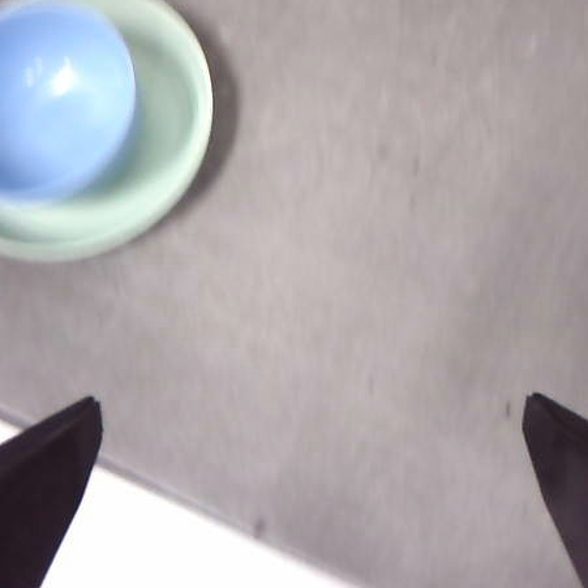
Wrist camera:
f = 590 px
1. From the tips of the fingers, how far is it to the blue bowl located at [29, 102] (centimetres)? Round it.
My estimate: 38 centimetres.
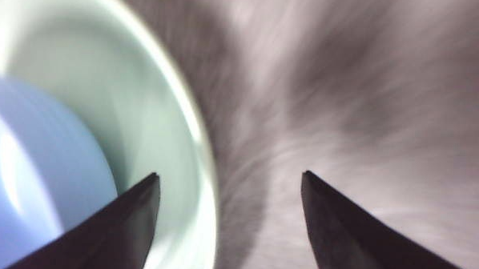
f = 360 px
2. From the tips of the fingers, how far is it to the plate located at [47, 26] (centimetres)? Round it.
My estimate: 13 centimetres.
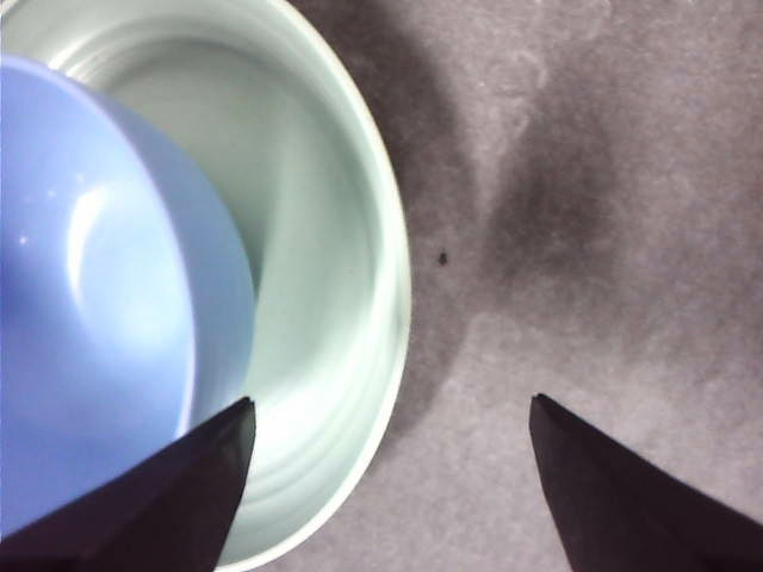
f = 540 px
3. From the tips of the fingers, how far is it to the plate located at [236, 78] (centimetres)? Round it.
My estimate: 13 centimetres.
